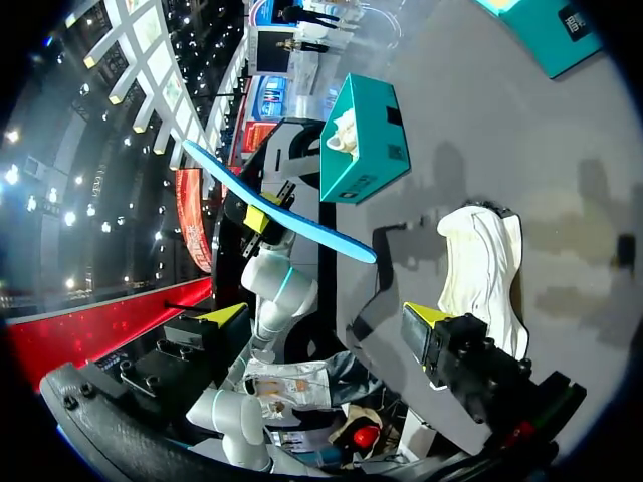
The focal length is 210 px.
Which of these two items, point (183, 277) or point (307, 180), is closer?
point (307, 180)

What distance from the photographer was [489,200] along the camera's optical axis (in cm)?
26.0

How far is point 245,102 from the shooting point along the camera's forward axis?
6.249m

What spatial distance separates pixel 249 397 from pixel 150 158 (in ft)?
21.355

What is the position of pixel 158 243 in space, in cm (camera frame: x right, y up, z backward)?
(-476.5, -33.4, -476.9)

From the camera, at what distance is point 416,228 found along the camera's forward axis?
1.503 ft

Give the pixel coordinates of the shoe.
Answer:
(345, 135)

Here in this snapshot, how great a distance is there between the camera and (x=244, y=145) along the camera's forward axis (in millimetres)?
6266

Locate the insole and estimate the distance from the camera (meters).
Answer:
[282, 215], 0.214 meters

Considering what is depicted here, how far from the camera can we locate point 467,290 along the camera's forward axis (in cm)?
21.8

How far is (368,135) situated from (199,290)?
667.8 centimetres

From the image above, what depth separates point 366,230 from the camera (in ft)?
2.398

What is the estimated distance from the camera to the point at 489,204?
0.260 m

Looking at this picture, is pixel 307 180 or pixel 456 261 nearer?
pixel 456 261

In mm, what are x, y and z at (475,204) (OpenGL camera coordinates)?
(255, 46, -290)

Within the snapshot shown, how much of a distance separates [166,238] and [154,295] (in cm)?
177.1

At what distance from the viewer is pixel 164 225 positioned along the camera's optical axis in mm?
5022

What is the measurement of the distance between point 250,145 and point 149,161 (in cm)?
335.4

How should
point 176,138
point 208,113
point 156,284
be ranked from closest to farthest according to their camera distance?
1. point 156,284
2. point 176,138
3. point 208,113
